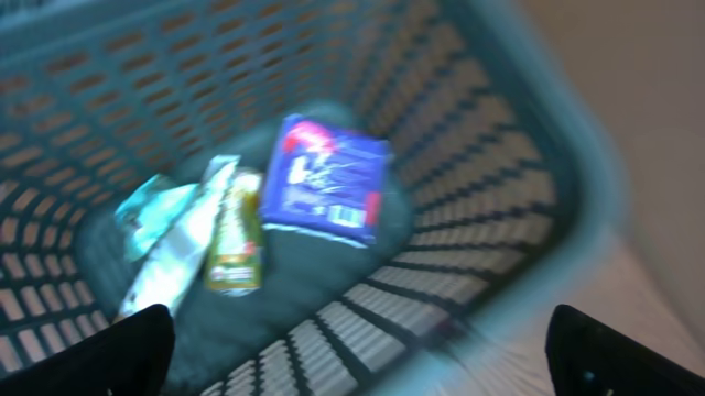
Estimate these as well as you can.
Toward the green packet located at x=234, y=265, the grey plastic lattice basket located at x=150, y=84 must move in the image in this vertical direction: down.
Sliding the teal packet located at x=152, y=208 over to the grey plastic lattice basket located at x=150, y=84 would move it in the image in this vertical direction: up.
To be in the horizontal centre of the wrist-camera image, the grey plastic lattice basket located at x=150, y=84 would need to be nudged to the right.
As seen in the photo, from the gripper the green packet located at x=234, y=265 is off to the left.
